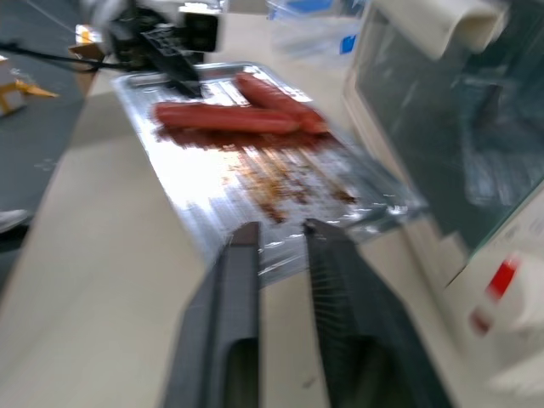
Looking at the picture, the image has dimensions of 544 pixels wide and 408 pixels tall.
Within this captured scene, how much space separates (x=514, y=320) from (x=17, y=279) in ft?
0.922

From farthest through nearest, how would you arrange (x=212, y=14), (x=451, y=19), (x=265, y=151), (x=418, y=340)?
(x=212, y=14), (x=265, y=151), (x=451, y=19), (x=418, y=340)

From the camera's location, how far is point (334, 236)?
83mm

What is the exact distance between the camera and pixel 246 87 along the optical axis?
26.7cm

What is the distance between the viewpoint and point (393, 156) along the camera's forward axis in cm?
28.9

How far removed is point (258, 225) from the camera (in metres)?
0.093

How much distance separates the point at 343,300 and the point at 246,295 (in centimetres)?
1.9

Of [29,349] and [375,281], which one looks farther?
[29,349]

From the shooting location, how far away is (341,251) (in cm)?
7.6

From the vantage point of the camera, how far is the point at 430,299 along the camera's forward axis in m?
0.234

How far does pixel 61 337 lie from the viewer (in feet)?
0.625

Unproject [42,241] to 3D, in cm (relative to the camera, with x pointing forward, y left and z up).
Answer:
(23.5, 16.0, -2.7)

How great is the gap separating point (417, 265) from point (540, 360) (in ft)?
0.330

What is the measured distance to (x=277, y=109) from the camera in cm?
24.5

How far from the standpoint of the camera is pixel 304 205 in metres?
0.180

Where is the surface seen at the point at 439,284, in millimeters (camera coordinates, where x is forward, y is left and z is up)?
(211, -110, -51)

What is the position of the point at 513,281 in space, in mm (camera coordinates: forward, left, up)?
(158, -118, -37)

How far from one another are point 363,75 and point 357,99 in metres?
0.026

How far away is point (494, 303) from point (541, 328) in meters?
0.023

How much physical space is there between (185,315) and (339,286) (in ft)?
0.101

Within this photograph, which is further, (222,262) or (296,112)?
(296,112)

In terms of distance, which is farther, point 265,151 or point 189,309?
point 265,151

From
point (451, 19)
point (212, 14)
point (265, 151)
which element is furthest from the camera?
point (212, 14)
